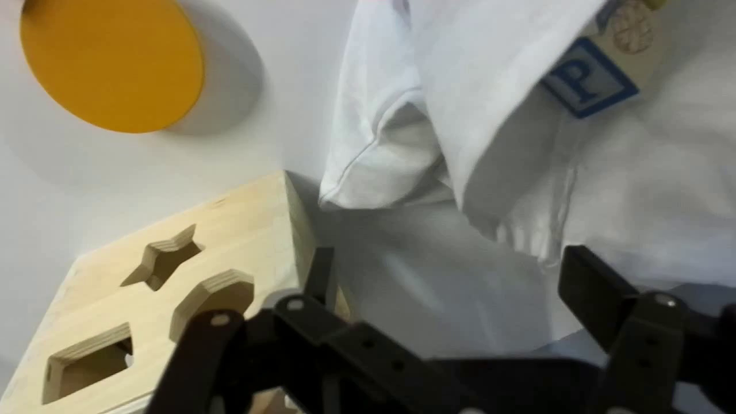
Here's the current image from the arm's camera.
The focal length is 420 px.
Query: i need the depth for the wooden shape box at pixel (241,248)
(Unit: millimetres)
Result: 210
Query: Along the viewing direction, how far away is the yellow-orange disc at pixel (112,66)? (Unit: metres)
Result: 0.190
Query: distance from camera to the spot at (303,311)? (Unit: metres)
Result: 0.112
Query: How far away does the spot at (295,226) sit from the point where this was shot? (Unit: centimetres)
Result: 22.0
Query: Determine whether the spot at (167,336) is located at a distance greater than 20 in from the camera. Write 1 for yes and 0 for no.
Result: 0
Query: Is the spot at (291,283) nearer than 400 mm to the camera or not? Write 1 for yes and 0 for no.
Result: 1
